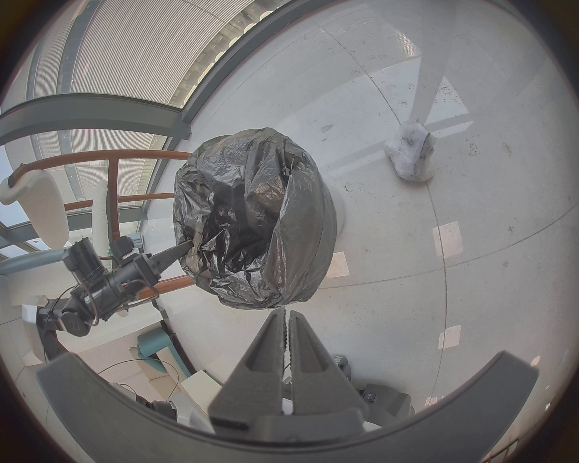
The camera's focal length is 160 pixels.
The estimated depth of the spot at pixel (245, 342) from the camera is 27.3 in.
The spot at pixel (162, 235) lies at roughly 45.8 in from the camera.
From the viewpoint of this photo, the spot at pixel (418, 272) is 11.3 in away.
